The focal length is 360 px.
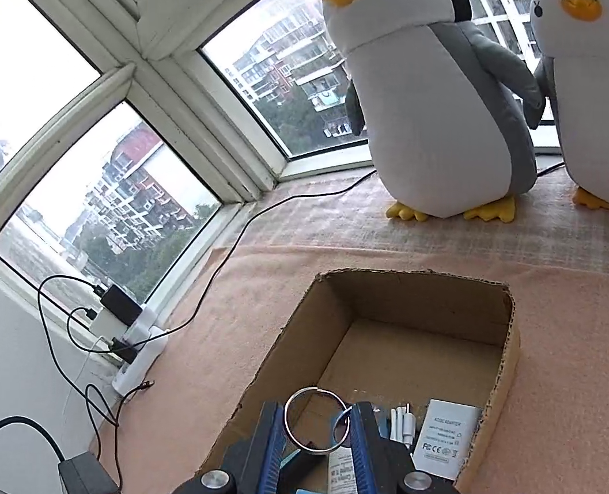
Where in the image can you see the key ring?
[314,417]

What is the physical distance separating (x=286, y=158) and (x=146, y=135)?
0.909 ft

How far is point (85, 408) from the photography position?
43.9cm

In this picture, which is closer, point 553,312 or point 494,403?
point 494,403

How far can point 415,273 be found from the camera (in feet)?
0.777

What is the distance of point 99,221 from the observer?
562 millimetres

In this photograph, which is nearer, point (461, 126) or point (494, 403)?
point (494, 403)

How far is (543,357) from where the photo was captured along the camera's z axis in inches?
7.86

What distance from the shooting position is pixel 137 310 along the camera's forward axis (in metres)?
0.523

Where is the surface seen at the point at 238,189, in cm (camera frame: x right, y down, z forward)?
(-12.9, -11.7, 69.3)

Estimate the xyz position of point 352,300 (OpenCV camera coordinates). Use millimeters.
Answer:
(43, 47, 309)

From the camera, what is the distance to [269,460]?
8.0 centimetres

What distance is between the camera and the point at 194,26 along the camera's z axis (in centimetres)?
45.3

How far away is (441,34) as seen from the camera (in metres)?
0.247

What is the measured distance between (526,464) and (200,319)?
45.9cm

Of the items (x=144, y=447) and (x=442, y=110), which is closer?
(x=442, y=110)

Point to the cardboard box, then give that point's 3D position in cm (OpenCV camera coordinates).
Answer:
[507,357], at (10.8, 5.4, 15.9)

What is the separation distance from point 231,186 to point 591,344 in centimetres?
64.3

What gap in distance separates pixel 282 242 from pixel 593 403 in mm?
442
